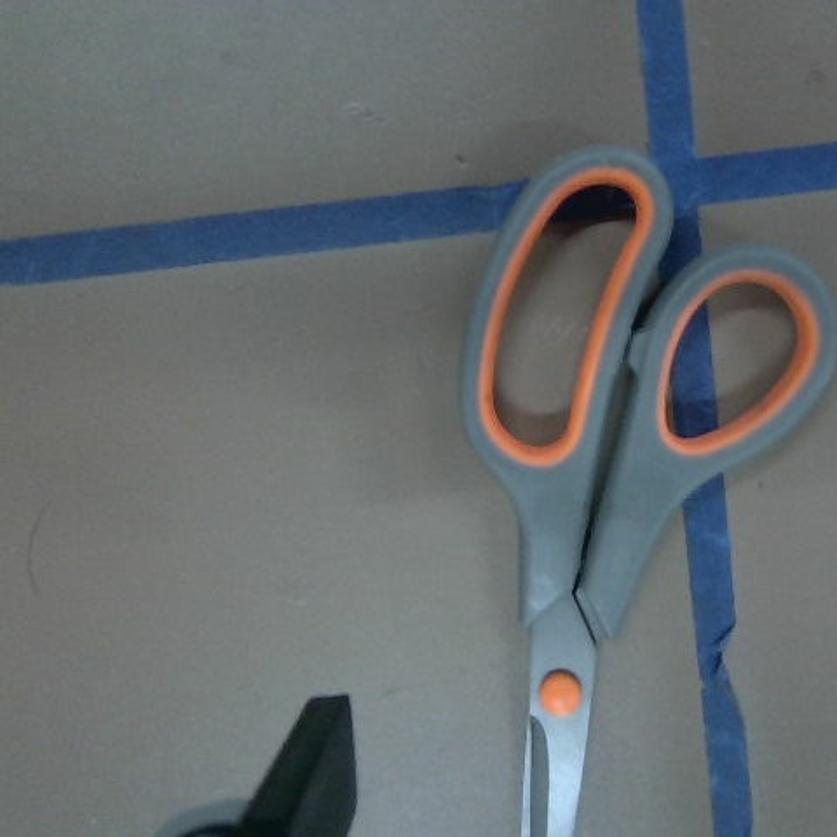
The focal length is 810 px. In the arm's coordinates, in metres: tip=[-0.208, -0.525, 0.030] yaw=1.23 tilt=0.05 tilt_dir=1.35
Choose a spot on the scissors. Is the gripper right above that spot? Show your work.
Scissors: pixel (593, 497)
Where the gripper would land: (579, 655)
Offset right in the image ≈ 0.004 m
Offset up in the image ≈ 0.037 m
Image right, in the arm's axes = (cos(yaw), sin(yaw)) = (cos(1.23), sin(1.23)) = (0.334, 0.942)
Image up, in the arm's axes = (-sin(yaw), cos(yaw)) = (-0.942, 0.334)
Move = offset right × image right + offset up × image up = 0.004 × (0.334, 0.942) + 0.037 × (-0.942, 0.334) = (-0.034, 0.016) m
Target = tip + move = (-0.208, -0.525) + (-0.034, 0.016) = (-0.242, -0.509) m
Distance to move = √((-0.034)² + 0.016²) = 0.038 m
Lined up (within 0.02 m)? 0.038 ≥ 0.02, so no
